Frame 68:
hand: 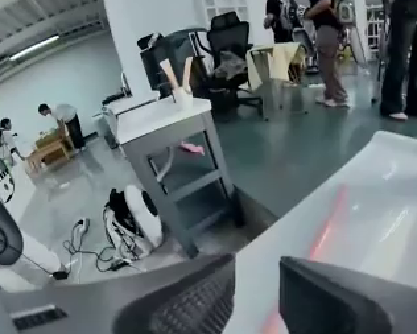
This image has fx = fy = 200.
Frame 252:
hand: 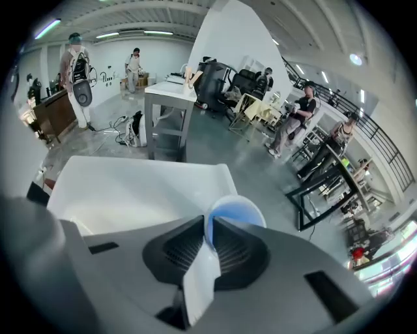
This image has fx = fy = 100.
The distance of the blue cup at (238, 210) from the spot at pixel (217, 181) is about 0.11 metres.
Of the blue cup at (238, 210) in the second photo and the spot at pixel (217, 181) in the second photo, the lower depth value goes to the blue cup at (238, 210) in the second photo.
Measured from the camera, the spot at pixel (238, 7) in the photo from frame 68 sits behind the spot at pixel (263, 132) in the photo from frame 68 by 1.61 metres.
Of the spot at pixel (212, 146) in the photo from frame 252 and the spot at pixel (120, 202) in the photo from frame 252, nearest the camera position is the spot at pixel (120, 202) in the photo from frame 252.
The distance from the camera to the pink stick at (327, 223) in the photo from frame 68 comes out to 0.19 metres.
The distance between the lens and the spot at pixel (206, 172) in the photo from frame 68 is 1.02 metres.
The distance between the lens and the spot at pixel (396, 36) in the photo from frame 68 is 0.84 metres.
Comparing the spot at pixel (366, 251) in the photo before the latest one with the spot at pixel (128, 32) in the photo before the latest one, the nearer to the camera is the spot at pixel (366, 251) in the photo before the latest one.
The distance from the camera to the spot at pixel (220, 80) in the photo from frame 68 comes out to 2.04 metres.
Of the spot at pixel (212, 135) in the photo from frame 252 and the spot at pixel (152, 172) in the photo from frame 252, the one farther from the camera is the spot at pixel (212, 135) in the photo from frame 252.
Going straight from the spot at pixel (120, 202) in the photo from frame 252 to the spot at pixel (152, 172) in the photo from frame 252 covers 0.09 metres.
